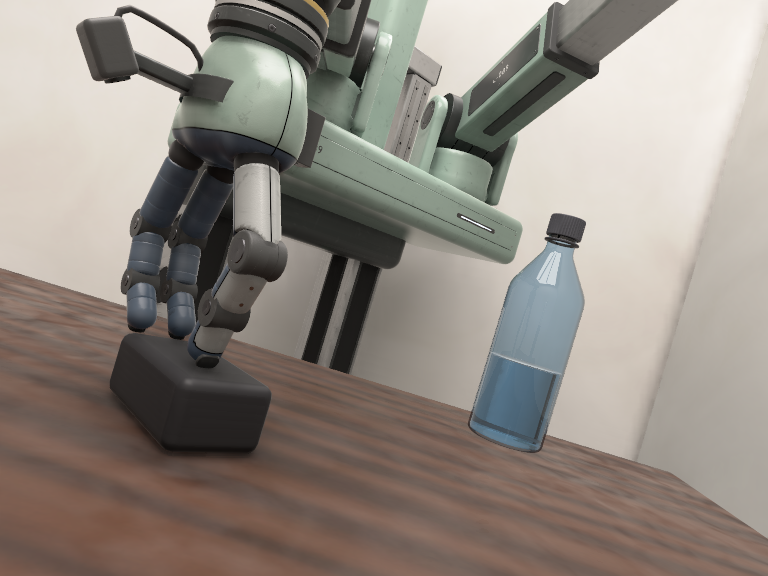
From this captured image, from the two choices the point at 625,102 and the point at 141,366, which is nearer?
the point at 141,366

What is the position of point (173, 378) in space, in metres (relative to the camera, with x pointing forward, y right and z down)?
(0.261, -0.095, 0.041)

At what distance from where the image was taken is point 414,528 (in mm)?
255

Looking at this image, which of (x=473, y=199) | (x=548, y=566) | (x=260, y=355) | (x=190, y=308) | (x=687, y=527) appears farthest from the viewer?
(x=473, y=199)

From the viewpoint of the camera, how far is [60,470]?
21.2 centimetres

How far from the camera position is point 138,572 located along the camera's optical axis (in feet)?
0.54

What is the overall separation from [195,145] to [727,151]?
1.43 m

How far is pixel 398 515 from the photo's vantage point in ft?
0.87

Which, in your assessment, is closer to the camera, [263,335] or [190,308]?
[190,308]

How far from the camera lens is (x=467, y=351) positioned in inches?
54.84

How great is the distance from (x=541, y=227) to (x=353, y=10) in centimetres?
102.3

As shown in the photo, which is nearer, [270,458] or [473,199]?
[270,458]

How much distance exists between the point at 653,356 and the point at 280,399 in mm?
1201

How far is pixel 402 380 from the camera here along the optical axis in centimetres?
139.9

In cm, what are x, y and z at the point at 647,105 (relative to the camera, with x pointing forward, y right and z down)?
(138.1, 63.0, -43.6)

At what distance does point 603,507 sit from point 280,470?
22.9 cm

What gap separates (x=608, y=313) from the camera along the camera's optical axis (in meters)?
1.38

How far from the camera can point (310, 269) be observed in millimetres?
1411

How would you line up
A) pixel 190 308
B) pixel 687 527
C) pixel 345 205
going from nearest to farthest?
1. pixel 190 308
2. pixel 687 527
3. pixel 345 205

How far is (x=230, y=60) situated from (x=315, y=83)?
1.797 ft

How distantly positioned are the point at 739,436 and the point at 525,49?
74.3 cm

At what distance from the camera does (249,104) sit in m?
0.27

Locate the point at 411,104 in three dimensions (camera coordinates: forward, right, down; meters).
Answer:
(1.213, 0.058, -0.386)
